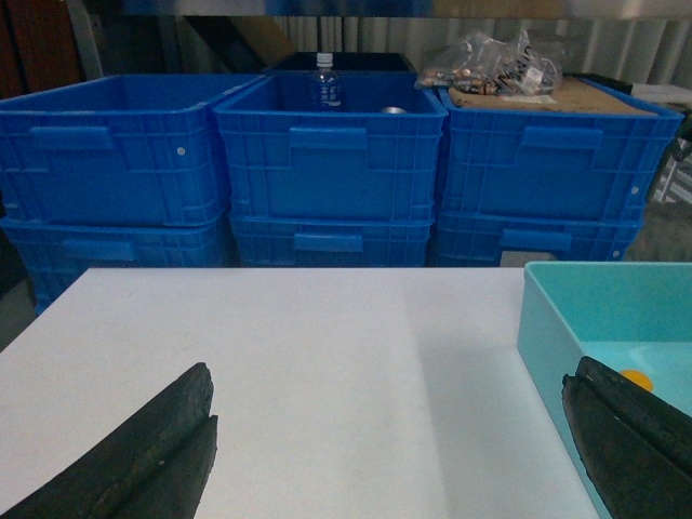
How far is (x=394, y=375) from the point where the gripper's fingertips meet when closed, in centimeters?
35.9

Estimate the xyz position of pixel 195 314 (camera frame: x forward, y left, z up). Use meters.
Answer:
(0.538, 0.199, -0.053)

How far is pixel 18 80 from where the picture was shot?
2.746ft

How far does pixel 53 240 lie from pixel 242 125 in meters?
0.33

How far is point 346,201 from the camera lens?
2.098ft

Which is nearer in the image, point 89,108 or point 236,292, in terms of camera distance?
point 236,292

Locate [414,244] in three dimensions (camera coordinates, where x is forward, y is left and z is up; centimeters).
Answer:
(67.3, -8.8, 4.0)

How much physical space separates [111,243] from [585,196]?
2.281 ft

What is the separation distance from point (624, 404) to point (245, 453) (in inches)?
13.47

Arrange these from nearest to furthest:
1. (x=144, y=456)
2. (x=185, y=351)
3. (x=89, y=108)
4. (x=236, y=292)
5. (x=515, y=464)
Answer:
1. (x=144, y=456)
2. (x=515, y=464)
3. (x=185, y=351)
4. (x=236, y=292)
5. (x=89, y=108)

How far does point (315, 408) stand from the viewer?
410 millimetres

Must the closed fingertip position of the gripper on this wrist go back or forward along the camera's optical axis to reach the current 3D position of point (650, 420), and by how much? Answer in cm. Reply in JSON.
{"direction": "back", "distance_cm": 2.2}

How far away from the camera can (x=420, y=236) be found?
2.182ft

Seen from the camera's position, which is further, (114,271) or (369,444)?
(114,271)

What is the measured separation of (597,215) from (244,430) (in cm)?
59.1

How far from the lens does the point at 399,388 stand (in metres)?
0.43

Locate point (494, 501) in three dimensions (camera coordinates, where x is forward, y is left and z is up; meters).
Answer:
(0.332, -0.104, -0.175)

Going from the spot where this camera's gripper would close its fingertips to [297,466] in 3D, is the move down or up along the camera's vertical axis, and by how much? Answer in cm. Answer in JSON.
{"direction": "down", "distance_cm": 13.7}

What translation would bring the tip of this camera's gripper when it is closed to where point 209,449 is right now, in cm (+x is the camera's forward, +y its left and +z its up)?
(0.1, 4.3, -1.9)

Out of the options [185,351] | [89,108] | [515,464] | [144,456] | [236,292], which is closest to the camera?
[144,456]

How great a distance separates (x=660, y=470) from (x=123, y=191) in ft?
2.14

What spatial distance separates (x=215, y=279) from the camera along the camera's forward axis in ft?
1.98

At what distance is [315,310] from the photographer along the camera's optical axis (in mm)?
545

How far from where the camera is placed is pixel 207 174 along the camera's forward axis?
60.7cm

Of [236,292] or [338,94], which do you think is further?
[338,94]

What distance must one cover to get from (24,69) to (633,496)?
3.625ft

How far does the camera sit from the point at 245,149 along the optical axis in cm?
60.4
